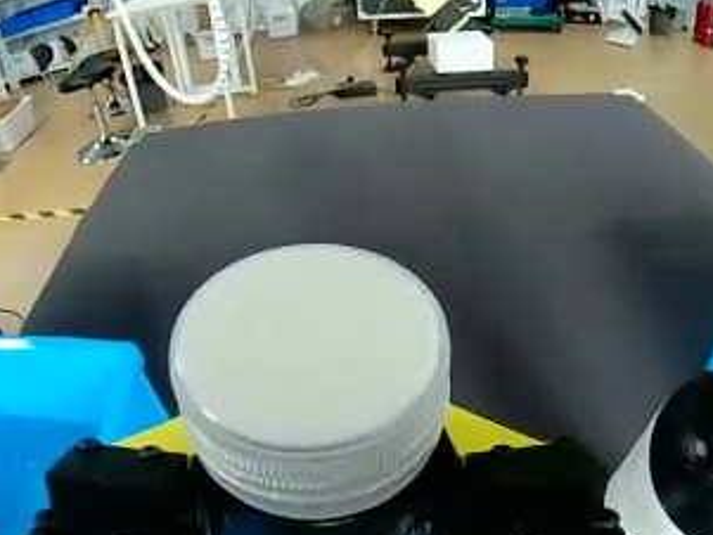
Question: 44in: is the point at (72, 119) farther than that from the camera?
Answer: Yes

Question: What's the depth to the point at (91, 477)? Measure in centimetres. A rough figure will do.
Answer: 7cm

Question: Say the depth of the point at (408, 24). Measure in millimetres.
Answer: 3194mm

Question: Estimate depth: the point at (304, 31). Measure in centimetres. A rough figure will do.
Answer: 358cm

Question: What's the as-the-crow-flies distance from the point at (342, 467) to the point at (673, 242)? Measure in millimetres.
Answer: 408mm

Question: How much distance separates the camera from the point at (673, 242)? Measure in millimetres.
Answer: 367mm

